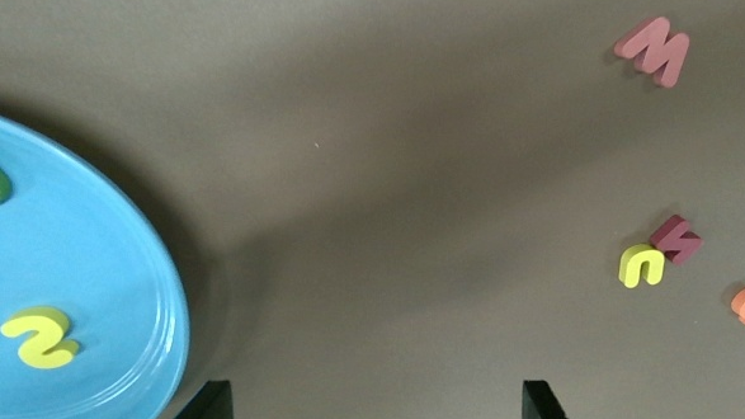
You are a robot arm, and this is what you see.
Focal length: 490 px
Question: Relative to the gripper's current aim, how far over and up or down is the blue plate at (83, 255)? No need to be exact.
Answer: Left: 0.14 m, then up: 0.03 m.

